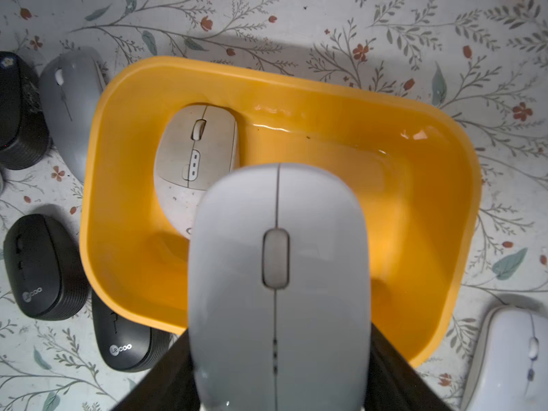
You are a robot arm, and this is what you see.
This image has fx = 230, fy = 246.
Operator: Point 106,230 or point 67,73, which one's closer?
Robot: point 106,230
Operator: Work out how far point 497,288 is from the camera's viewpoint. I need it in centimetres. No need to be exact.
Robot: around 20 cm
Operator: Out of point 214,338 and point 384,129, which is closer in?
Robot: point 214,338
Operator: How far would I have to move to get from point 67,73 to point 214,338 in a straight line? I need it in centimetres. No need to be exact.
Robot: around 25 cm
Operator: I want to know how far point 106,230 is from point 384,129. I need it in centimetres. No need to be exact.
Robot: around 21 cm
Operator: Where along the depth axis is point 340,267, counting from the camera? I need it in centimetres. No need to be exact.
Robot: around 7 cm
Operator: At what distance from the camera does point 334,262 appear? I need it in centimetres. No need to be exact.
Robot: around 7 cm
